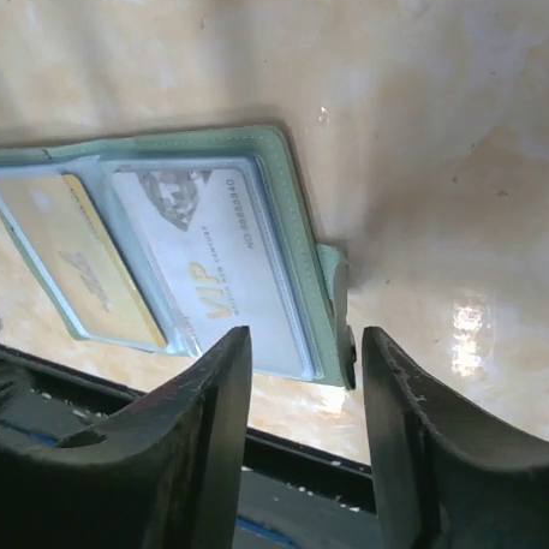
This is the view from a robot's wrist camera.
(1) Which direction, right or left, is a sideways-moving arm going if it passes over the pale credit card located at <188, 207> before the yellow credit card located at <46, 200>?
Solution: Left.
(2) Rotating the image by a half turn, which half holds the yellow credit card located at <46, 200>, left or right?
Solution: Right.
